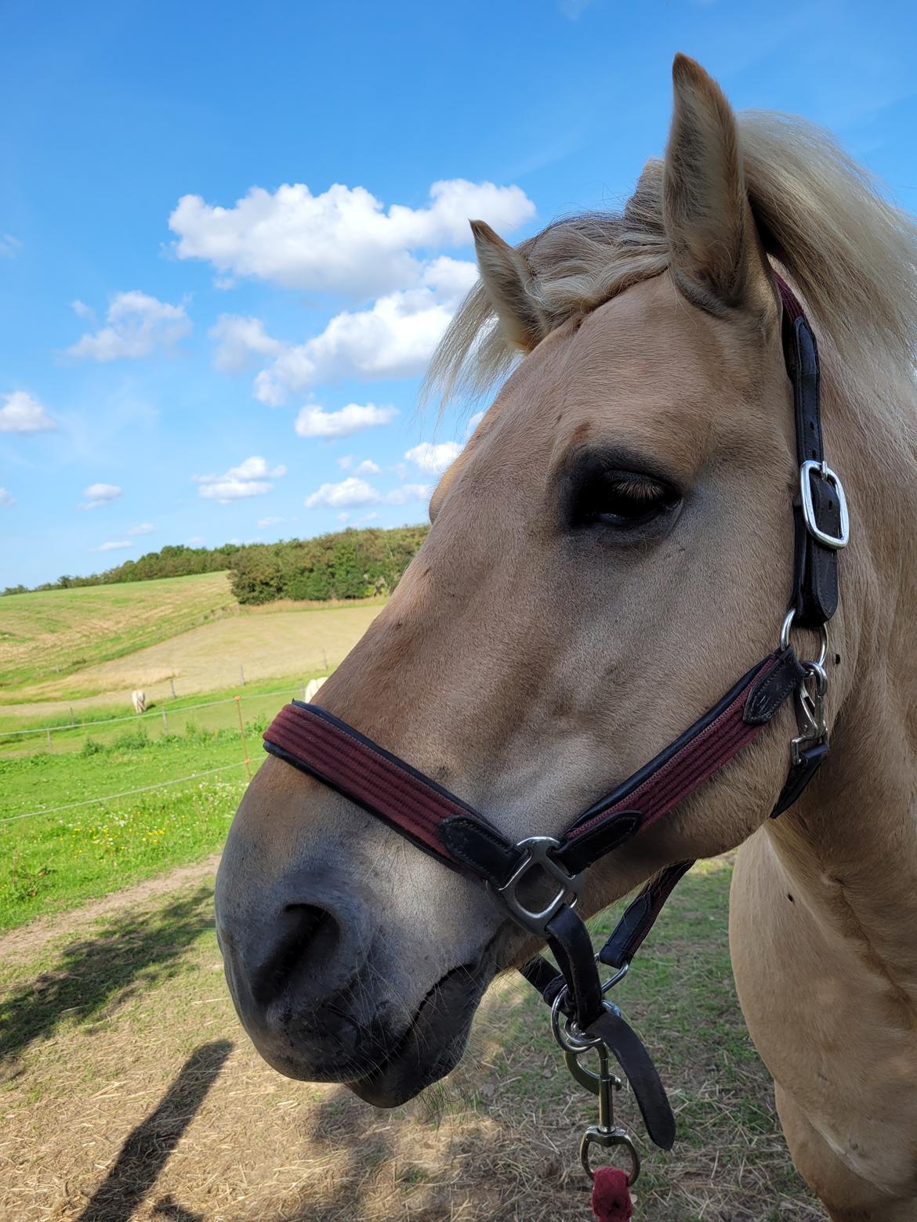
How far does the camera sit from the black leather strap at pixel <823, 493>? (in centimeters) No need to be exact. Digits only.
45

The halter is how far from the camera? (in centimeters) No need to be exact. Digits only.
43

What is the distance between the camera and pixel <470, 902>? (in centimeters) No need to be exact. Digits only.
42

